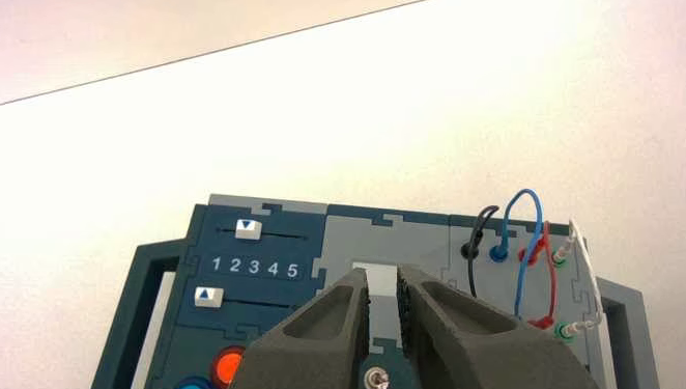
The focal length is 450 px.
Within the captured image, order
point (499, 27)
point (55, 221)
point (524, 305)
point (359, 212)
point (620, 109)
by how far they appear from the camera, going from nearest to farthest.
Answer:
point (524, 305), point (359, 212), point (55, 221), point (620, 109), point (499, 27)

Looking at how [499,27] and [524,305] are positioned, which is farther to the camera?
[499,27]

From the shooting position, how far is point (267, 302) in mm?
334

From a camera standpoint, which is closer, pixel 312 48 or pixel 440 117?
pixel 440 117

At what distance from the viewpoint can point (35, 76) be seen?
54.9cm

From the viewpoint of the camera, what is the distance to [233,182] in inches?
19.05

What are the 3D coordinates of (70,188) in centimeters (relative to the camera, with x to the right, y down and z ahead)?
(-29.1, -0.6, 48.5)

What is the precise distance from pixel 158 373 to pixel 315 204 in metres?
0.17

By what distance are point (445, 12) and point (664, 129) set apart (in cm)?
30.2

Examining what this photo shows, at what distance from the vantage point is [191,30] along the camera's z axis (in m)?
0.55

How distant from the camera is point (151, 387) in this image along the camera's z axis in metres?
0.31

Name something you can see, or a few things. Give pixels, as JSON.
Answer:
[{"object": "thin arched red wire", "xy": [553, 286]}, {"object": "dark teal box", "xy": [154, 314]}]

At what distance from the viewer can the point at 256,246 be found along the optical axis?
0.35 meters

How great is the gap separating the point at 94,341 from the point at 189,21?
370 mm

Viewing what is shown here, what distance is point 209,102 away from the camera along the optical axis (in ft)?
1.76

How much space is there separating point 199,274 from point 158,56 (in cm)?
33.4

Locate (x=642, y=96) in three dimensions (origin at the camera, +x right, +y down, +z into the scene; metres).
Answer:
(0.359, -0.117, 0.529)

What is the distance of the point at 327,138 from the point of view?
50.8 cm
